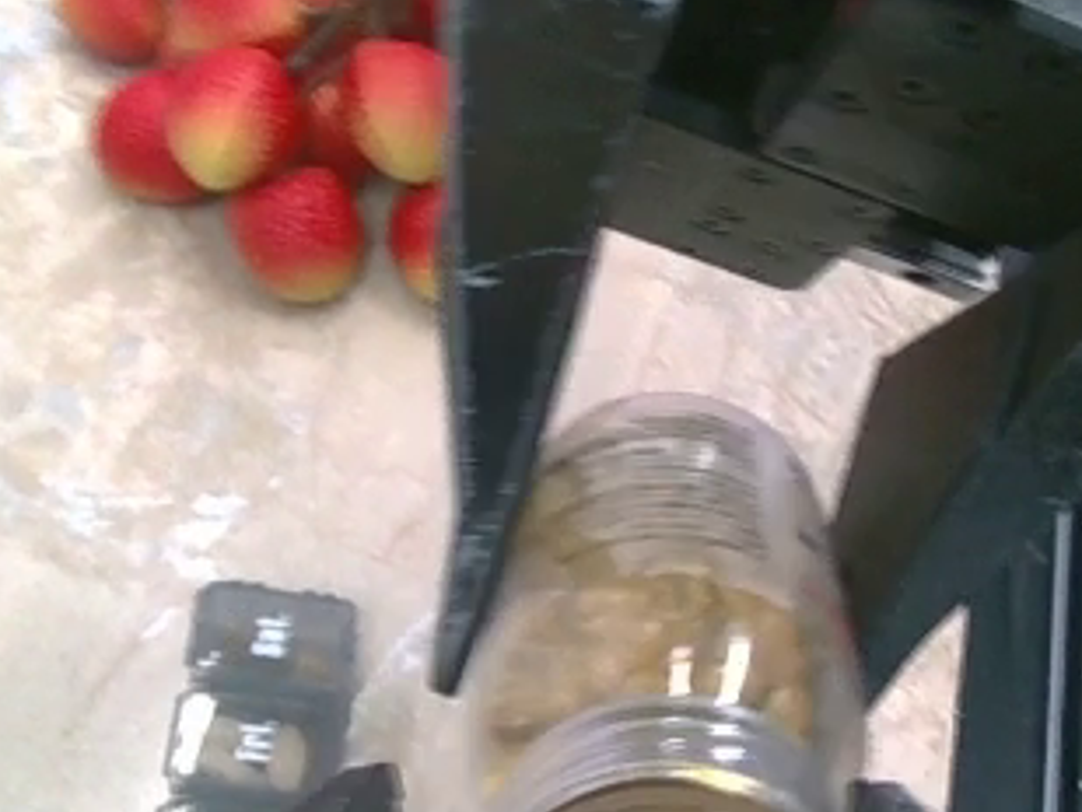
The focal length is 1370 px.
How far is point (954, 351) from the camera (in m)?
0.20
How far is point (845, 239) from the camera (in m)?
0.20
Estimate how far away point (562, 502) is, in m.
0.19
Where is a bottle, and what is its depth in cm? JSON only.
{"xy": [667, 740], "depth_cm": 14.0}
